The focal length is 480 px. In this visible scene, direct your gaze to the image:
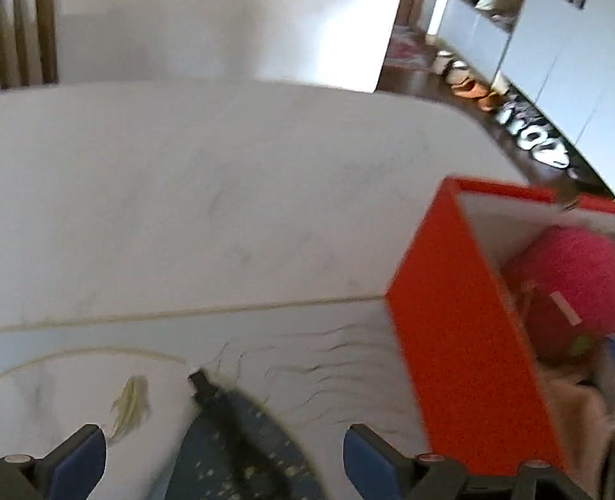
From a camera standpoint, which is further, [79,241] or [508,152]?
[508,152]

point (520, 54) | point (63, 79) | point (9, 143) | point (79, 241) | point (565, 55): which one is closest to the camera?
point (79, 241)

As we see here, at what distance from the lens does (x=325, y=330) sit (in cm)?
30.2

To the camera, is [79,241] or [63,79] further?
[63,79]

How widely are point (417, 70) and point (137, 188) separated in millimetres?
2538

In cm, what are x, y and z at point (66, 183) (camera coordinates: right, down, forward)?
(-18.6, -5.7, 34.4)

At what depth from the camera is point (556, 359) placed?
0.277 meters

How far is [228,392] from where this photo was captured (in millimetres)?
258

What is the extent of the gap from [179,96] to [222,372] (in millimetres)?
301

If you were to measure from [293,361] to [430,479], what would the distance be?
19.9 cm

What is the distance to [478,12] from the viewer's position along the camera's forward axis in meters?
2.426

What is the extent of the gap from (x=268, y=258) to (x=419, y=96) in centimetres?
221.9

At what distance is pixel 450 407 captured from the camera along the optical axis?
0.241 m

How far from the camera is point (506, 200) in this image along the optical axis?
269mm

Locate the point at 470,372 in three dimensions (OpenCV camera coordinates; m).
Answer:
(0.082, 0.057, 0.223)

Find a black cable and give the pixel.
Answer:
(243, 455)

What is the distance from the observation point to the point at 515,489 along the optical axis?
0.263 ft

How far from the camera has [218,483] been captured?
8.71 inches
